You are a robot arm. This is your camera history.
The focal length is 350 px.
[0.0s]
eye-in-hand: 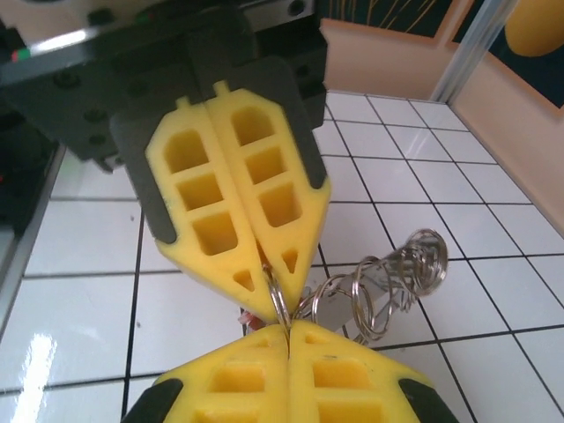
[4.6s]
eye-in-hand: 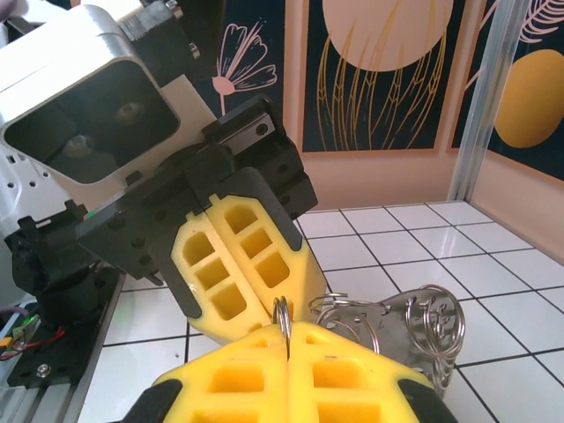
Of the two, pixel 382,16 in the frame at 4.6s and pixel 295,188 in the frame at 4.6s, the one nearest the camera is pixel 295,188 in the frame at 4.6s.
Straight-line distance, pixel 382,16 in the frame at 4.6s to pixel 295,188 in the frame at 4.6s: 61.7 cm.
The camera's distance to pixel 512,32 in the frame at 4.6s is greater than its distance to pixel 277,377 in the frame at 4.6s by 61.1 cm.
